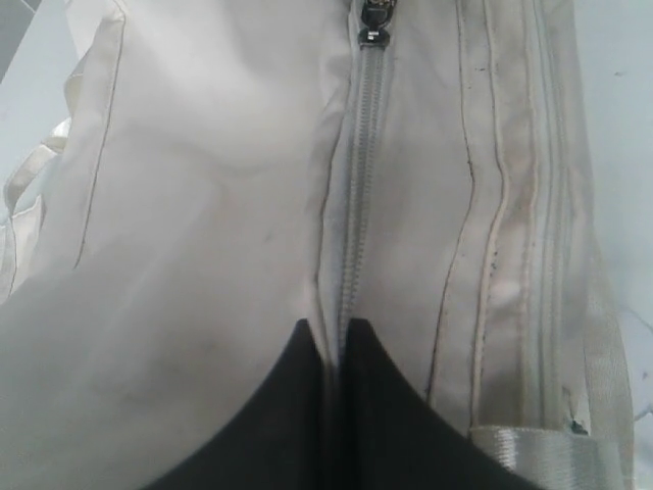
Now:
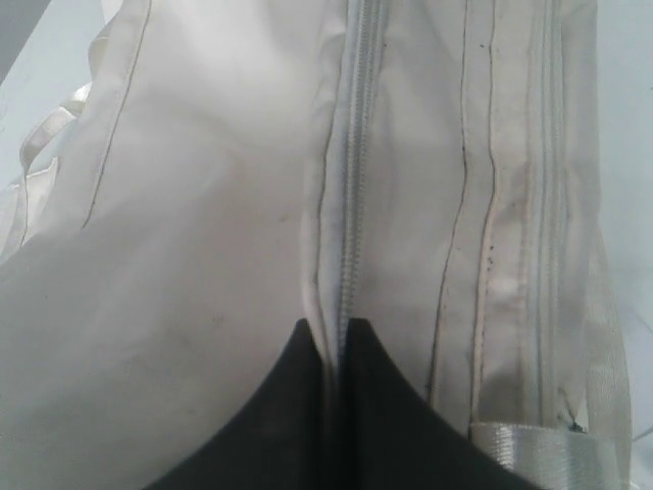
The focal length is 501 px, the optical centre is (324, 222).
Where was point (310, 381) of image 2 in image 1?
on the gripper
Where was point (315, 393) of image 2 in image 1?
on the gripper
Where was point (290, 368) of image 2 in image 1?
on the gripper
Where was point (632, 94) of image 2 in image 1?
[605, 85]
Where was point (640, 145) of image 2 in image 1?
[618, 135]
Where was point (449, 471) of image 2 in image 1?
on the gripper
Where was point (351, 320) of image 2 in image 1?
on the gripper
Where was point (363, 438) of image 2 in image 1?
on the gripper
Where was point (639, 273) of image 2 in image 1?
[628, 262]
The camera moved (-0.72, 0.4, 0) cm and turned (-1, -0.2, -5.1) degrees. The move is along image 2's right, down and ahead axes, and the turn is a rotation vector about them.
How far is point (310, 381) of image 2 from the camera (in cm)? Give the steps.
Match in image 1: it moves with the camera, so can't triangulate
Depth ~ 8.8 cm
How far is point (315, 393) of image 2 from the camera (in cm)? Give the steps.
Match in image 1: it moves with the camera, so can't triangulate
Depth ~ 8.7 cm
